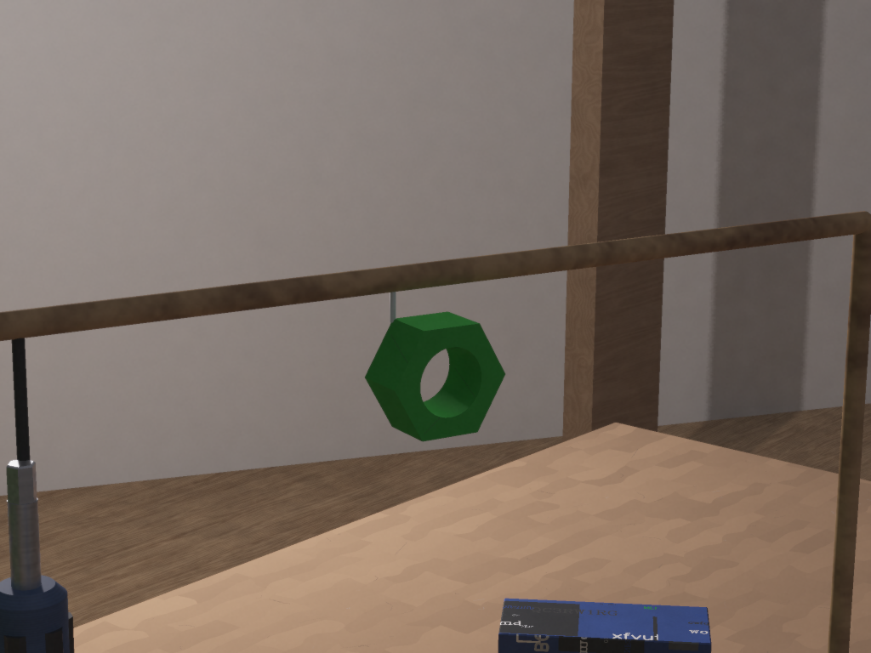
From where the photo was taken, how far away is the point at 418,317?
21.50 inches

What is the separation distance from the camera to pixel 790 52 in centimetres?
395.0

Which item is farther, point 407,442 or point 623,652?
point 407,442

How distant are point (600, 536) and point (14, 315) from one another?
112.3 centimetres

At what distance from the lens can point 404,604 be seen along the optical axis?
141.9cm

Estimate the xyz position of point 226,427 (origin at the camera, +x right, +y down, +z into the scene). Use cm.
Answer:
(-40.3, 19.4, 369.7)

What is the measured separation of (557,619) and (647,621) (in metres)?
0.056

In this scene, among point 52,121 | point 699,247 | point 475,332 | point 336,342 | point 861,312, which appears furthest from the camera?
point 336,342

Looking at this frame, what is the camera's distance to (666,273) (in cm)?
396.5

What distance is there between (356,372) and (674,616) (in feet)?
8.464

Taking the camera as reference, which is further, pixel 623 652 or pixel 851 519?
pixel 623 652

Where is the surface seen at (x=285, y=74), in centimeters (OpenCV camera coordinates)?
(-28.0, -47.1, 357.8)

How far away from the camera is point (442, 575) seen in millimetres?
1478

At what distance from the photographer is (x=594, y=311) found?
316.2 cm

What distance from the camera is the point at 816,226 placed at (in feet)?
2.025

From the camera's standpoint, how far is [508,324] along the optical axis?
152.03 inches

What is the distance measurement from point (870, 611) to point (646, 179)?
1.859 meters
